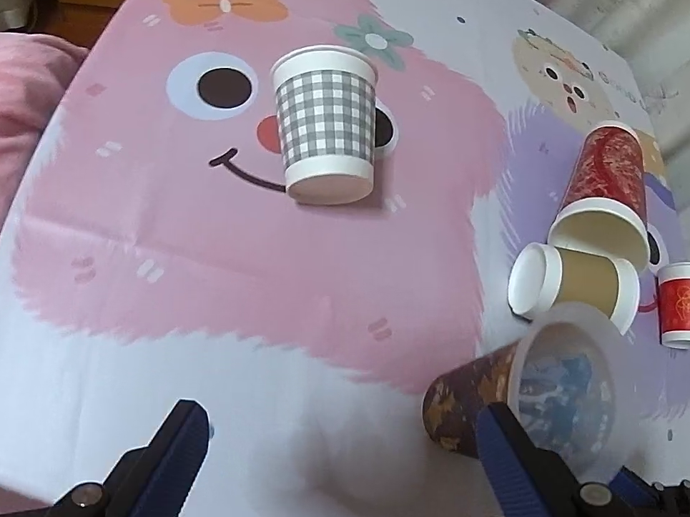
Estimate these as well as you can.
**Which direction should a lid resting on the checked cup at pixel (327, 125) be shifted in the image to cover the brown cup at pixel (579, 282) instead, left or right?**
Right.

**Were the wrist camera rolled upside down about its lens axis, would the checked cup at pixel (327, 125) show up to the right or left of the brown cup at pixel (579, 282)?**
Right.

